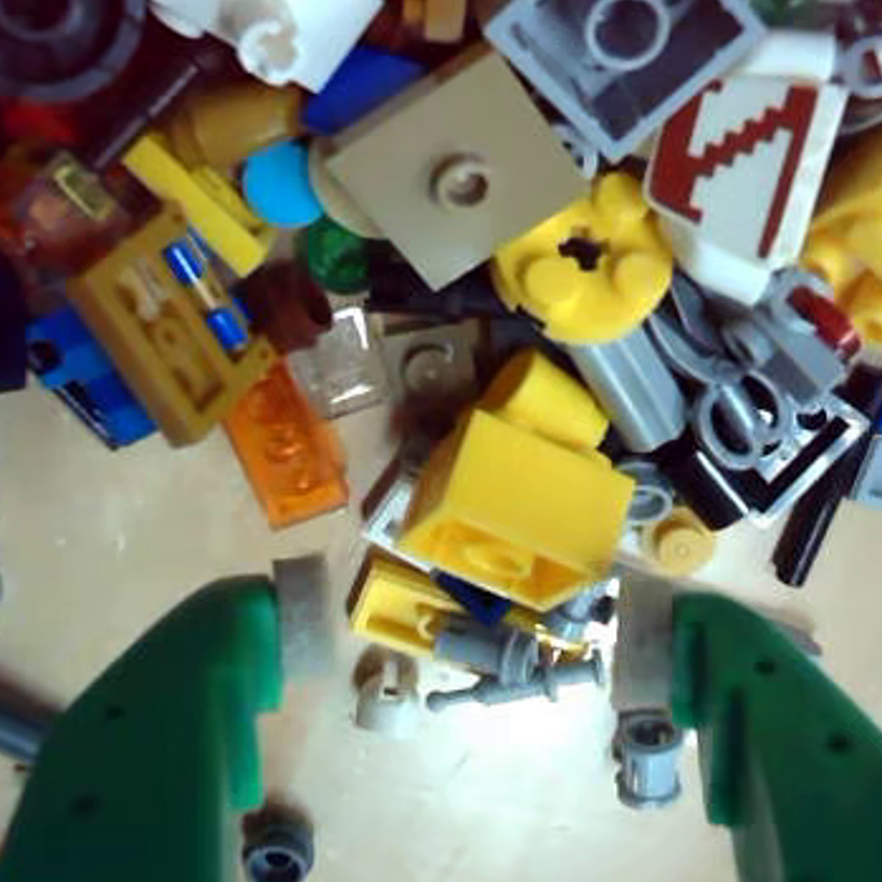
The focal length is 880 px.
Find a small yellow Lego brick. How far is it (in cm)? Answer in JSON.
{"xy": [590, 271], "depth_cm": 8.6}
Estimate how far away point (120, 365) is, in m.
0.080
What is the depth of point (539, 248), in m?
0.085
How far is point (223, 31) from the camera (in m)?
0.078
